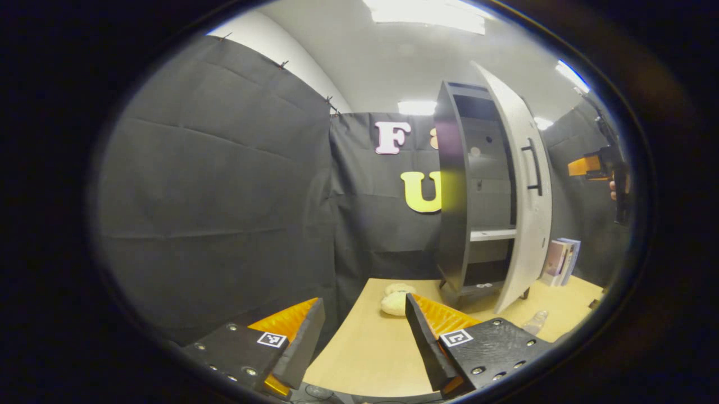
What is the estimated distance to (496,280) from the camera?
0.47 metres

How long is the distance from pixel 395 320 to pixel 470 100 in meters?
1.05

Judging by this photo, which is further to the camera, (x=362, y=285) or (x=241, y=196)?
(x=362, y=285)

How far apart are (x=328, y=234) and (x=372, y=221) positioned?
1.022ft

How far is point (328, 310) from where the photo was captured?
1.03 m

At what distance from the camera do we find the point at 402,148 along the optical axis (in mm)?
1336

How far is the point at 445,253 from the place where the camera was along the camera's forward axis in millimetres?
718

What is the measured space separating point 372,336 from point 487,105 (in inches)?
44.76

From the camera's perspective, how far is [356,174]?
129.5 cm

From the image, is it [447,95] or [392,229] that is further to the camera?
[392,229]

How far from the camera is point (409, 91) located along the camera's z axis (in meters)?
2.38

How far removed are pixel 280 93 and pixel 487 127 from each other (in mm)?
1191

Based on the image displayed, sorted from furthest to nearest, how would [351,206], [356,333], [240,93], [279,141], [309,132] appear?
[351,206]
[309,132]
[279,141]
[240,93]
[356,333]

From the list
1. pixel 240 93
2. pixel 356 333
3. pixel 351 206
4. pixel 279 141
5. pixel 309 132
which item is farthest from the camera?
pixel 351 206

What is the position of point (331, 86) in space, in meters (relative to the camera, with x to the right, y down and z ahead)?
(-0.420, -1.989, 2.130)

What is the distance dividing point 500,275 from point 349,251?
37.68 inches

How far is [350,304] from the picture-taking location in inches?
45.81

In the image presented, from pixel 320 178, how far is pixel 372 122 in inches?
28.69

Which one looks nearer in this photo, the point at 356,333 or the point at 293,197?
the point at 356,333

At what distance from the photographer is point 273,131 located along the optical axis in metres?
0.77

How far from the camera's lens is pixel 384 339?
39.6 centimetres

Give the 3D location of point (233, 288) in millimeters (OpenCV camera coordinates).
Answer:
(-484, 368, 494)

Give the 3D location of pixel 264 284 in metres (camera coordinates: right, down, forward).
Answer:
(-0.425, 0.409, 0.645)
